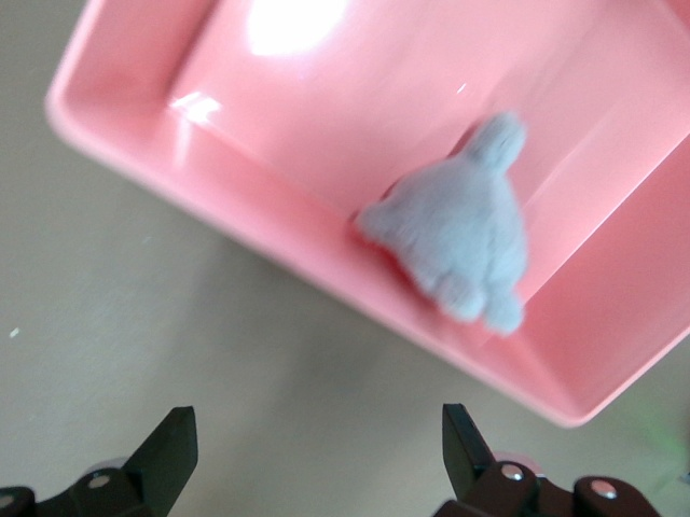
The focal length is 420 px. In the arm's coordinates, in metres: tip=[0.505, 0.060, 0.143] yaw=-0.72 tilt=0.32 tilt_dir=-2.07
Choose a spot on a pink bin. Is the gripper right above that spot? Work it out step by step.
Pink bin: at (270, 115)
Spot straight below the gripper: (314, 255)
Gap right in the picture: about -0.024 m
Gap up in the picture: about 0.097 m
Picture right, in the arm's axes = (cos(yaw), sin(yaw)) = (cos(-0.72), sin(-0.72)) = (0.752, -0.659)
Picture up, in the arm's axes = (-sin(yaw), cos(yaw)) = (0.659, 0.752)
Move = gap right * picture right + gap up * picture up = -0.024 * (0.752, -0.659) + 0.097 * (0.659, 0.752) = (0.046, 0.089) m
Target = tip + move = (0.505, 0.060) + (0.046, 0.089) = (0.551, 0.149) m
Length of the move = sqrt(0.046^2 + 0.089^2) = 0.100 m
Lined up (within 0.02 m)? 0.100 >= 0.02, so no
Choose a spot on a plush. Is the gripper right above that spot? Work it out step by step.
Plush: at (449, 220)
Spot straight below the gripper: (314, 255)
Gap right in the picture: about 0.075 m
Gap up in the picture: about 0.046 m
Picture right, in the arm's axes = (cos(yaw), sin(yaw)) = (cos(-0.72), sin(-0.72)) = (0.752, -0.659)
Picture up, in the arm's axes = (-sin(yaw), cos(yaw)) = (0.659, 0.752)
Move = gap right * picture right + gap up * picture up = 0.075 * (0.752, -0.659) + 0.046 * (0.659, 0.752) = (0.087, -0.015) m
Target = tip + move = (0.505, 0.060) + (0.087, -0.015) = (0.592, 0.045) m
Length of the move = sqrt(0.087^2 + (-0.015)^2) = 0.088 m
Lined up (within 0.02 m)? 0.088 >= 0.02, so no
